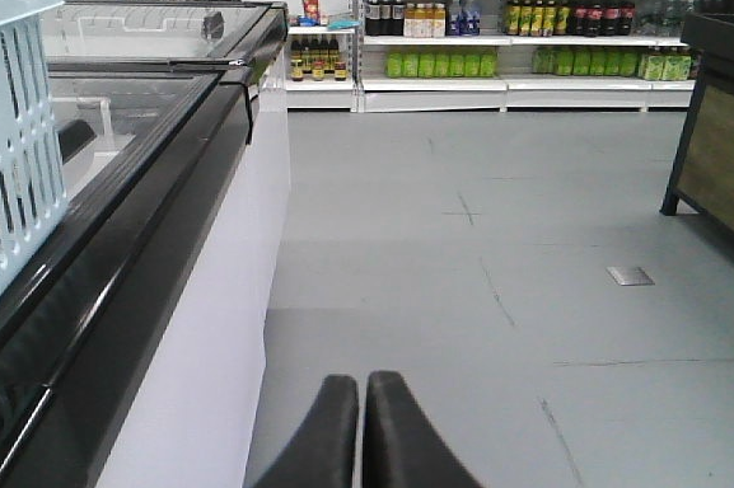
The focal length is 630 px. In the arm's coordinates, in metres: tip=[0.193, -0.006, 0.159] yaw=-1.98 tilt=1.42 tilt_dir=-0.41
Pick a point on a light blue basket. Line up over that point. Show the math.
Light blue basket: pixel (10, 134)
Where the gripper would land: (366, 413)
Gap right in the picture: about -0.184 m
Gap up in the picture: about 0.239 m
Picture right, in the arm's axes = (cos(yaw), sin(yaw)) = (cos(-1.98), sin(-1.98)) = (-0.398, -0.917)
Picture up, in the arm's axes = (-sin(yaw), cos(yaw)) = (0.917, -0.398)
Move = gap right * picture right + gap up * picture up = -0.184 * (-0.398, -0.917) + 0.239 * (0.917, -0.398) = (0.292, 0.074) m
Goal = tip + move = (0.193, -0.006) + (0.292, 0.074) = (0.485, 0.068) m
Distance to move = sqrt(0.292^2 + 0.074^2) = 0.301 m
Lined up to begin with (within 0.02 m)? 0.301 >= 0.02, so no
